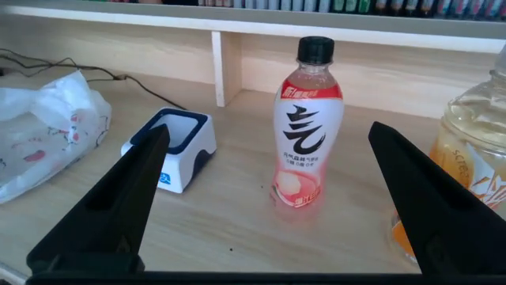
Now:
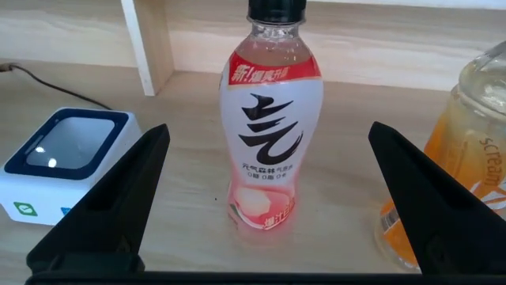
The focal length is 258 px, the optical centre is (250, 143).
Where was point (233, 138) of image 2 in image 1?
[279, 133]
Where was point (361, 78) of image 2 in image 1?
[405, 109]
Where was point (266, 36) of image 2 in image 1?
[306, 71]
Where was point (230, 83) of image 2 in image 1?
[281, 97]
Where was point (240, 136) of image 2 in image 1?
[284, 132]
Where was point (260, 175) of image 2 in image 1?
[295, 162]
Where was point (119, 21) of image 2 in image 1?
[206, 48]
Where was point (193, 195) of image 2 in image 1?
[245, 181]
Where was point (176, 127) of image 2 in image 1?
[239, 131]
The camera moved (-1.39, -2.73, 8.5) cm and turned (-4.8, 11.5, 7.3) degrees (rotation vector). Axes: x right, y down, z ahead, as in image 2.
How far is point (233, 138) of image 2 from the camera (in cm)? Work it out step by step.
Same point in image 1: (279, 133)
Lens distortion: small
Corrected for the turn = (279, 133) rotated by (4.8, -11.5, -7.3) degrees = (224, 111)
Shift in y = 111 - 138 = -27 px
Pixels from centre = 111 - 143 = -32 px
Depth = (focal length · move down - pixels from centre · move ahead) / shift = (258 · (-2.73) - (-32) · 8.5) / (-27) = (-704.34 - (-272)) / (-27) = -432.34 / (-27) = 16.0 cm
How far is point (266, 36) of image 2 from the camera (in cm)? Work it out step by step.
Same point in image 1: (306, 71)
Lens distortion: small
Corrected for the turn = (306, 71) rotated by (4.8, -11.5, -7.3) degrees = (243, 45)
Shift in x = 243 - 266 = -23 px
Pixels from centre = 243 - 250 = -7 px
Depth = (focal length · move right - pixels from centre · move ahead) / shift = (258 · (-1.39) - (-7) · 8.5) / (-23) = (-358.62 - (-59.5)) / (-23) = -299.12 / (-23) = 13.0 cm
